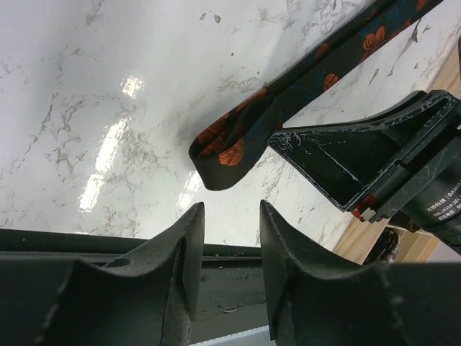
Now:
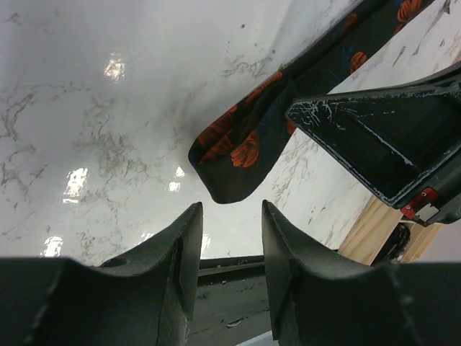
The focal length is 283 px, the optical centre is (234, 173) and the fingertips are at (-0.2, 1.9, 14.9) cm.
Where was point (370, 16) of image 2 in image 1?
[340, 45]
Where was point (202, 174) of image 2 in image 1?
[199, 167]
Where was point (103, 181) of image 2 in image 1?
[125, 167]
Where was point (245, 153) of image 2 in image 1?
[231, 155]
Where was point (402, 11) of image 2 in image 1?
[367, 42]
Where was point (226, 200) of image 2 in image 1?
[218, 186]
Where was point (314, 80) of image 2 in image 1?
[293, 95]
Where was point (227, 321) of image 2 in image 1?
[223, 307]
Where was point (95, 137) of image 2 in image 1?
[121, 133]
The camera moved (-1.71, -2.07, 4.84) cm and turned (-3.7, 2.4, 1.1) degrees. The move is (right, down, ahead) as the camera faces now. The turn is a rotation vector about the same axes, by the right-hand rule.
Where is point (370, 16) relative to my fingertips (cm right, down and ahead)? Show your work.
Same point in image 1: (340, 45)
Lens distortion: small
Without the rotation = (340, 45) rotated by (3.7, -2.4, -1.1) degrees = (327, 22)
Parallax in x = 327 - 370 = -43 px
Pixels from centre = 327 - 234 = 93 px
Depth = (focal length · move right - pixels from centre · move ahead) / parallax = (283 · (-1.71) - 93 · 4.84) / (-43) = (-483.93 - 450.12) / (-43) = -934.05 / (-43) = 21.7 cm
Right of the camera ≈ 10.6 cm
Down from the camera ≈ -12.3 cm
From the fingertips = (right, down, depth) - fingertips = (10.6, -12.3, 21.7) - (-0.2, 1.9, 14.9) = (10.8, -14.2, 6.8) cm
Is that point where the fingertips would close? no
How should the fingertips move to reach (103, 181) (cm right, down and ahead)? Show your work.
Same point in image 1: (125, 167)
Lens distortion: small
Without the rotation = (125, 167) rotated by (3.7, -2.4, -1.1) degrees = (110, 151)
Parallax in y = 151 - 181 = -30 px
Pixels from centre = 151 - 173 = -22 px
Depth = (focal length · move down - pixels from centre · move ahead) / parallax = (283 · (-2.07) - (-22) · 4.84) / (-30) = (-585.81 - (-106.48)) / (-30) = -479.33 / (-30) = 16.0 cm
Right of the camera = (x - centre x) · depth / focal length = (103 - 234) · 16.0 / 283 = -7.4 cm
Down from the camera = (y - centre y) · depth / focal length = (181 - 173) · 16.0 / 283 = 0.5 cm
From the fingertips = (right, down, depth) - fingertips = (-7.4, 0.5, 16.0) - (-0.2, 1.9, 14.9) = (-7.2, -1.4, 1.1) cm
Is that point where the fingertips would close? no
